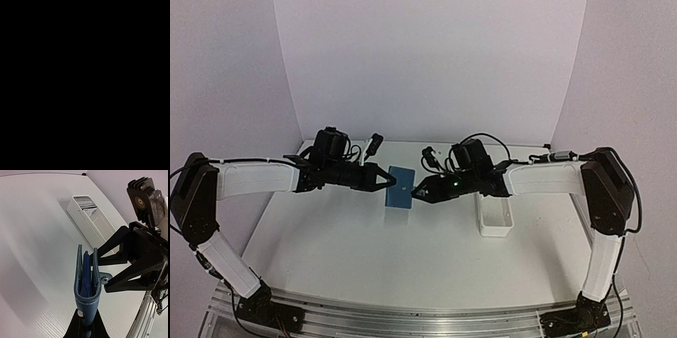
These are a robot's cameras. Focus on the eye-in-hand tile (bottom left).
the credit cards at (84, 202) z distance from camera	39.0 centimeters.
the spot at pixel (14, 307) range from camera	20.1 centimeters.
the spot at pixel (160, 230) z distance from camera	14.4 centimeters.
